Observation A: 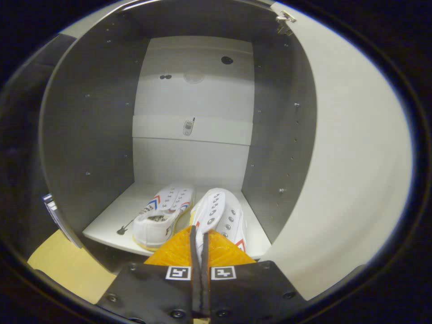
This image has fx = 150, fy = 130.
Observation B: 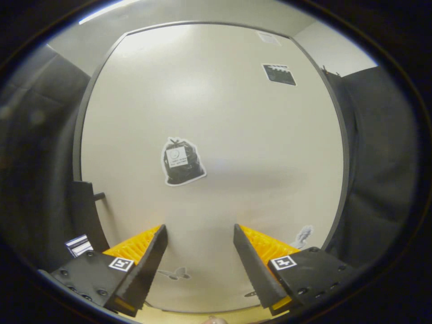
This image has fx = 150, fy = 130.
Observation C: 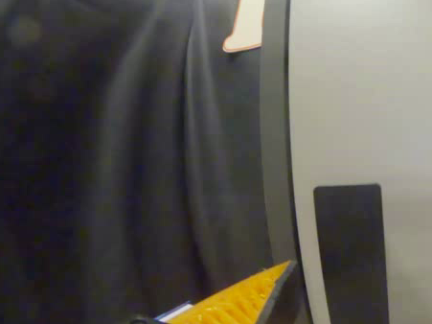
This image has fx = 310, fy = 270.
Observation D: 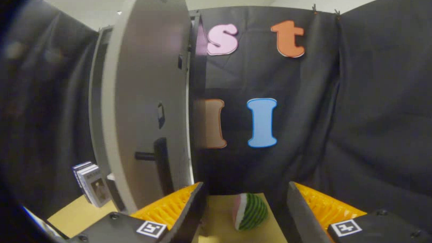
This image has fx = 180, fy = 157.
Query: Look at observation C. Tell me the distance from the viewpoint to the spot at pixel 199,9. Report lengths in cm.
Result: 95.0 centimeters
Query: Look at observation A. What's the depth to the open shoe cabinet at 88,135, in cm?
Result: 18.3 centimeters
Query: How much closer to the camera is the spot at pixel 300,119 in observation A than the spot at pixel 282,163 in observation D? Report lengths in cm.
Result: 76.3 centimeters
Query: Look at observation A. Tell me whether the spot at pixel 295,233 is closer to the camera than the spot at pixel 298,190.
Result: yes
